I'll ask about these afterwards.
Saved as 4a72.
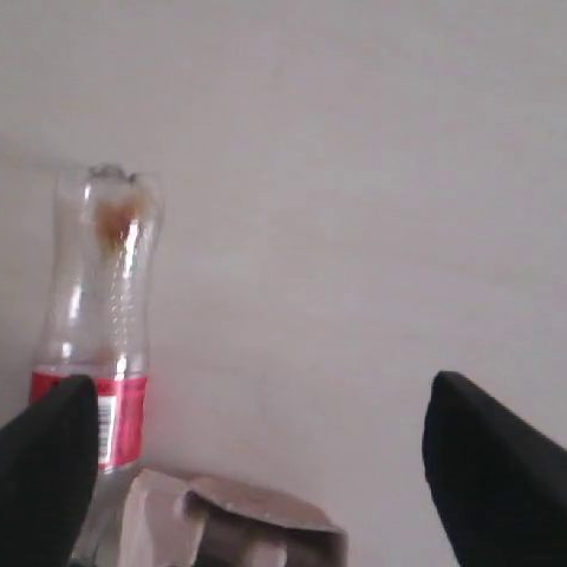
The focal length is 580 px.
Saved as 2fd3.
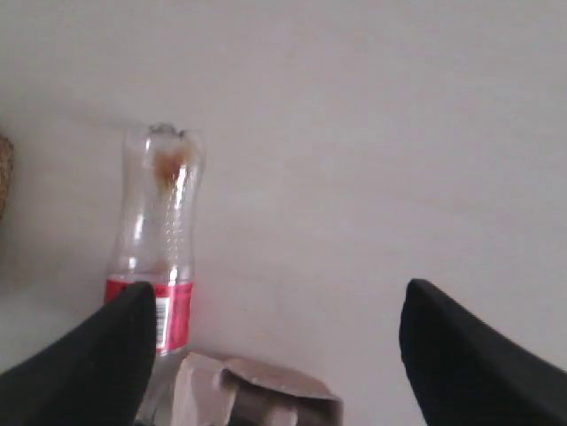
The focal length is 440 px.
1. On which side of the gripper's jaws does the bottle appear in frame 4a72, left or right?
Left.
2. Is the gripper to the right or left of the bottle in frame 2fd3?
Right.
